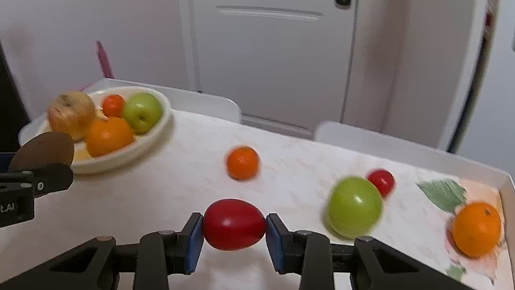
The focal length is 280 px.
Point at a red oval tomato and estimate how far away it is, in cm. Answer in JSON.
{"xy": [233, 224], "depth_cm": 12.9}
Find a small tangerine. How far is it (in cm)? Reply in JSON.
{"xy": [243, 162], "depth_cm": 29.3}
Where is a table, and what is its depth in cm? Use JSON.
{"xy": [289, 181], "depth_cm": 29.8}
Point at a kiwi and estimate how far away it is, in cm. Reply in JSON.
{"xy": [43, 151], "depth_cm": 17.1}
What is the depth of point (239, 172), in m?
0.295
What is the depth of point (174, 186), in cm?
30.0
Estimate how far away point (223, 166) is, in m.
0.324
